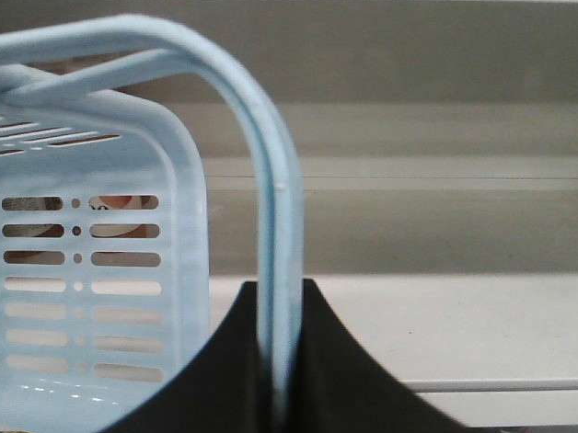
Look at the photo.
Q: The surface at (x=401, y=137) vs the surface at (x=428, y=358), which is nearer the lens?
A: the surface at (x=428, y=358)
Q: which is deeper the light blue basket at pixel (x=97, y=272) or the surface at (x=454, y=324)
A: the surface at (x=454, y=324)
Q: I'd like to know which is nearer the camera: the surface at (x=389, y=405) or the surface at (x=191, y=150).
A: the surface at (x=389, y=405)
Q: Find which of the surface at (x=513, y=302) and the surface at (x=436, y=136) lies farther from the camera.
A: the surface at (x=436, y=136)
